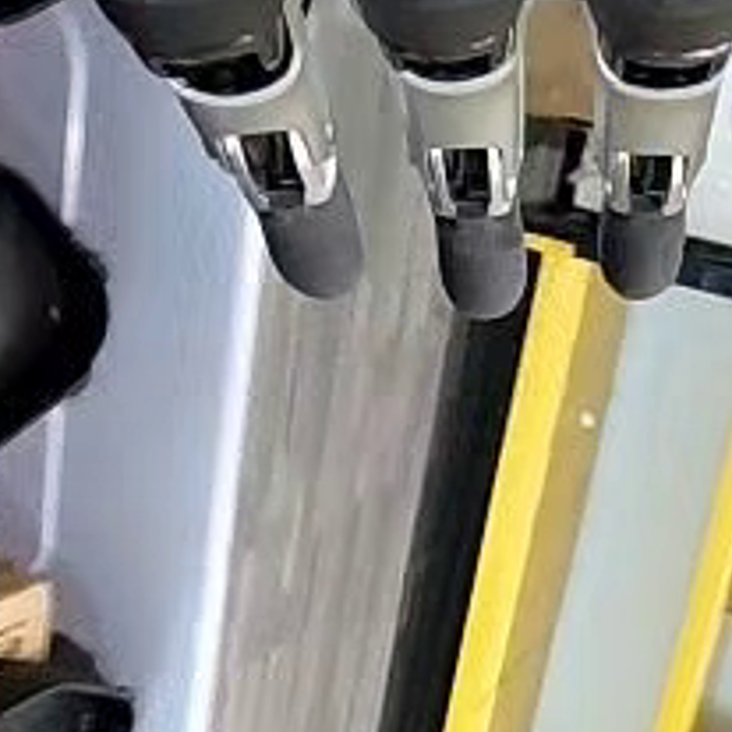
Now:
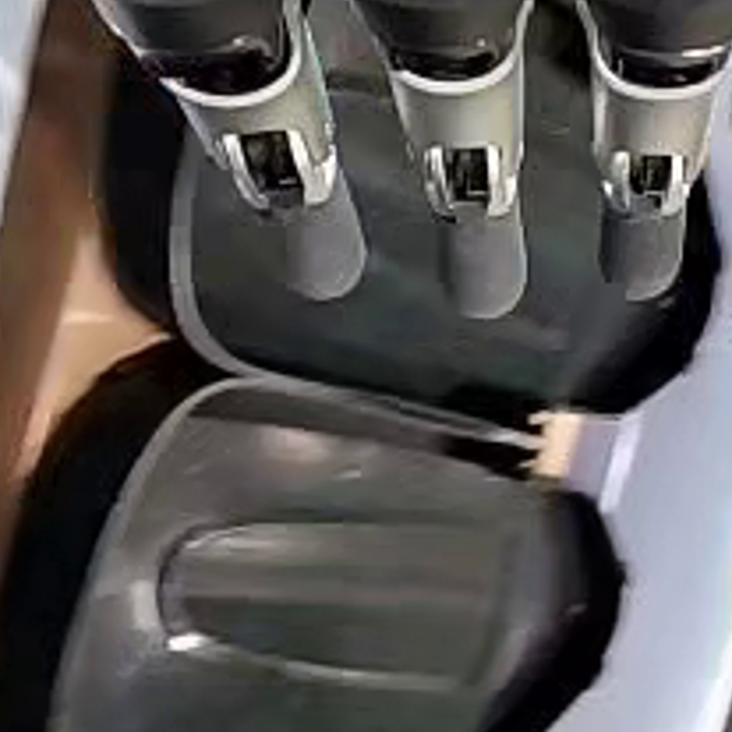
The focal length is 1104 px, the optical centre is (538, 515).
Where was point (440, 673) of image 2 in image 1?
out of view
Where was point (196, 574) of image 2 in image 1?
out of view
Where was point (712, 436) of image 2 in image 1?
hidden
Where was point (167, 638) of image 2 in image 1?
out of view
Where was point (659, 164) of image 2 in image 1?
on the gripper
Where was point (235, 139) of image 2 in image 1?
on the gripper
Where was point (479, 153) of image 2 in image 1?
on the gripper
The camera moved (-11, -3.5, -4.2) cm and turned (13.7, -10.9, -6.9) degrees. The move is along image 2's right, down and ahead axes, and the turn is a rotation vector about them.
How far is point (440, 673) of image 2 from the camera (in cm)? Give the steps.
Match in image 1: out of view, so can't triangulate
Depth ≈ 42.4 cm
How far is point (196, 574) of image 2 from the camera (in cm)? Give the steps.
Match in image 1: out of view, so can't triangulate
Depth ≈ 32.6 cm
